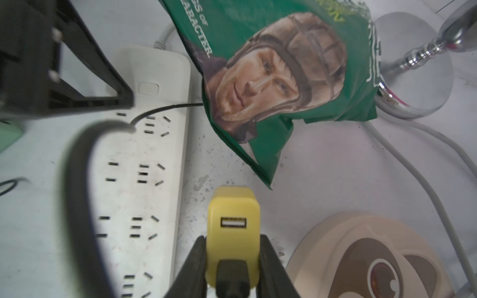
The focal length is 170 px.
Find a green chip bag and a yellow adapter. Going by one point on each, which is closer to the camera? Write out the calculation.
Green chip bag: pixel (285, 58), depth ≈ 12.5 cm
Yellow adapter: pixel (232, 242), depth ≈ 7.7 cm
Compare the depths: 7.7 < 12.5
Answer: yellow adapter
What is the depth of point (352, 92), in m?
0.136
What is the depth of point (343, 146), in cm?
22.0
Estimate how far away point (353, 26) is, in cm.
14.1
